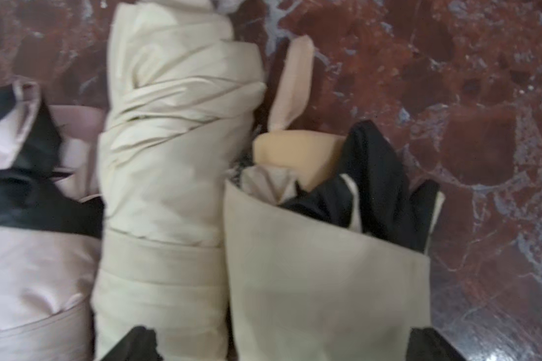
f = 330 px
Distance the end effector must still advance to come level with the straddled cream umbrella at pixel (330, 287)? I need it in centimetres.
roughly 1.3 centimeters
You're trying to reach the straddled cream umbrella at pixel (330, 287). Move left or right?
right
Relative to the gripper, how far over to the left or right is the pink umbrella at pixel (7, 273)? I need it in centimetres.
left by 11.0 centimeters
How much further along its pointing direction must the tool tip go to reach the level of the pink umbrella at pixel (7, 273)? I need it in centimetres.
roughly 3.5 centimeters
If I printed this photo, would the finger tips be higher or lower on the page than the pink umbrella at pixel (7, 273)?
lower
